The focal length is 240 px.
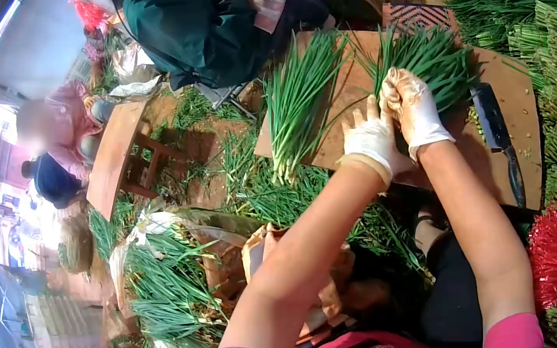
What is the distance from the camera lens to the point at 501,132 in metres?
0.325

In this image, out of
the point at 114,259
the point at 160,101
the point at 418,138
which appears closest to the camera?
the point at 418,138

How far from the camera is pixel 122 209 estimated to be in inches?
55.96

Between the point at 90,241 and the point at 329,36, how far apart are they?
2328mm

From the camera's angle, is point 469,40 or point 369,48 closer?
point 369,48

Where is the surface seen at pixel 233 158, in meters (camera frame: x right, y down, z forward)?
(-0.219, -0.073, 1.137)

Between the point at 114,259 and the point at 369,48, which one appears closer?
the point at 369,48

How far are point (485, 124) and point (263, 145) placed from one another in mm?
500

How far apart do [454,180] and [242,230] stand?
23.87 inches

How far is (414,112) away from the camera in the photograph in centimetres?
25.0

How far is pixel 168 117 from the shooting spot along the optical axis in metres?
1.487

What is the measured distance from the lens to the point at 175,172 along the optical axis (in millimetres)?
1310

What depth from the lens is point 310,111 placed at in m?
0.515

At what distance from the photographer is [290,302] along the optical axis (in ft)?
0.769

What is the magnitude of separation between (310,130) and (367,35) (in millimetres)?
317

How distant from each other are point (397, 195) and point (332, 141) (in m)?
0.333

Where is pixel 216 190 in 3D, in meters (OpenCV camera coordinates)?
(-0.307, 0.082, 1.145)

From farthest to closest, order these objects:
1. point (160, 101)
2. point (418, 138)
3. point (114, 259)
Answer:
point (160, 101)
point (114, 259)
point (418, 138)

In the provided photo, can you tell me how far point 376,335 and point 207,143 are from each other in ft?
3.874

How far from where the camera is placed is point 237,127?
3.942 feet

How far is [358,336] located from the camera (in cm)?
32.8

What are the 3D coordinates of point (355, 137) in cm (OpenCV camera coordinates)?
(11.6, -5.5, 34.5)

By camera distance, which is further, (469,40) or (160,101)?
(160,101)
